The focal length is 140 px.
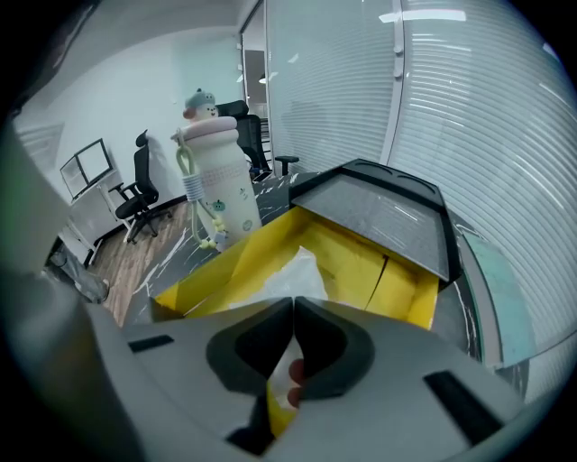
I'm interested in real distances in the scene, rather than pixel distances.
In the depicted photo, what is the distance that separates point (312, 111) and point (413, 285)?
888mm

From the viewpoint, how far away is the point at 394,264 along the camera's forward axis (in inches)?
6.11

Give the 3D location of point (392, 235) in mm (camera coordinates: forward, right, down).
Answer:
(131, 112, 7)

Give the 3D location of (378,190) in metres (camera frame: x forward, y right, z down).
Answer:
(0.197, 0.142, -0.064)

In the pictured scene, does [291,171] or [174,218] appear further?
[174,218]

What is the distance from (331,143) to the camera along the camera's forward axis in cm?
62.5

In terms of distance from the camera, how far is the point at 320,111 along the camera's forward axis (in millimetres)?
579

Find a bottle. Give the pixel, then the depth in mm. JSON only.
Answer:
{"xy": [217, 185], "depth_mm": 118}

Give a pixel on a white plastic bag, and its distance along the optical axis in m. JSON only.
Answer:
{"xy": [289, 270], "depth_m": 0.131}

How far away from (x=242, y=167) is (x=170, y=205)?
243.3 centimetres

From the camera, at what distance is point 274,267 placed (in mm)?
166

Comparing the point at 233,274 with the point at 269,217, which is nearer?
the point at 233,274

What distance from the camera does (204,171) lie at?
104mm

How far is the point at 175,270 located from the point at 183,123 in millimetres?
2116

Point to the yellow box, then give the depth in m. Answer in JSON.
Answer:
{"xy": [397, 279], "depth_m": 0.142}

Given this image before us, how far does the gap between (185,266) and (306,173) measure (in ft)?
1.35

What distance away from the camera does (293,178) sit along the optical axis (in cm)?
39.7

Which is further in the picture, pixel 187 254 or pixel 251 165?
pixel 251 165

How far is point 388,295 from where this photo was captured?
13.1 centimetres

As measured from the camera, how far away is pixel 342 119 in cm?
50.9
